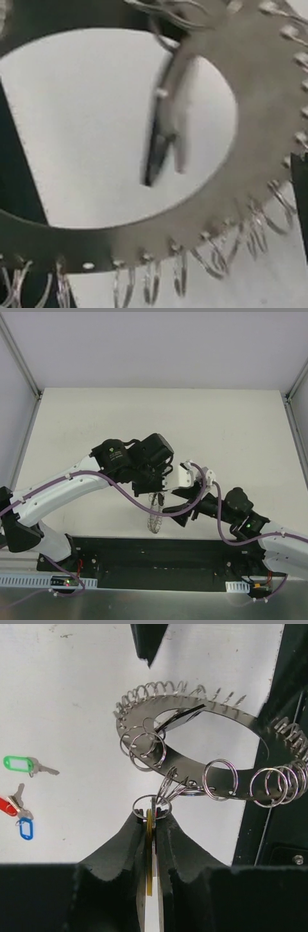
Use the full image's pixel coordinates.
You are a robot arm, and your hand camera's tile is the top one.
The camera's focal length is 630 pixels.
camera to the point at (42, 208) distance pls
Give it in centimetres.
Maybe 34.3 centimetres.

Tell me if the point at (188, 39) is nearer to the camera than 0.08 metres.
No.

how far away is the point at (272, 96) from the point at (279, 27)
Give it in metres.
approx 0.022 metres

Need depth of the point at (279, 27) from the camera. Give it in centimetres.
It's 17.2 centimetres away.

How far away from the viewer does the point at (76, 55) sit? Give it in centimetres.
Maybe 39.2 centimetres.

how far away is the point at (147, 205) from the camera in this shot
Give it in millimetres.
It's 323 millimetres away.

